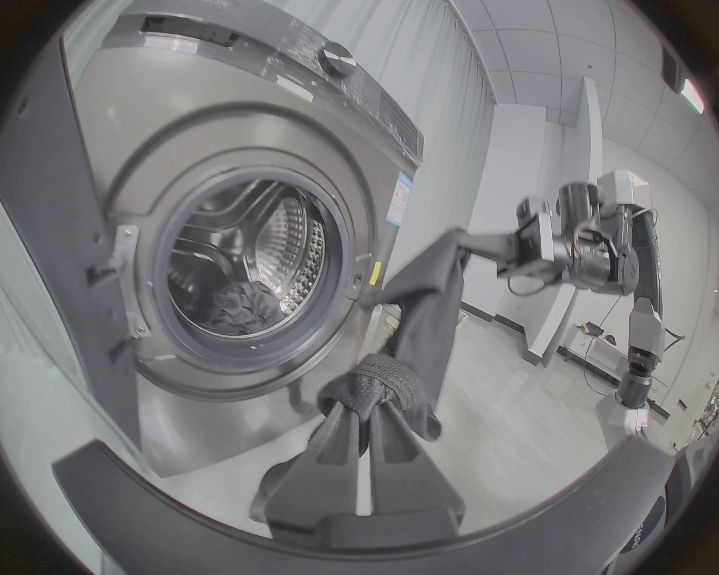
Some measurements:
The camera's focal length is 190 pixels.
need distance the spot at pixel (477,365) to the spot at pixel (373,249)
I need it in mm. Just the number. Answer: 1159
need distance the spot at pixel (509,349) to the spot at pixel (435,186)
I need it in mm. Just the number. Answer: 1570
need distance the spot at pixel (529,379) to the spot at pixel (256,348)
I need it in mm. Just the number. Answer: 1656
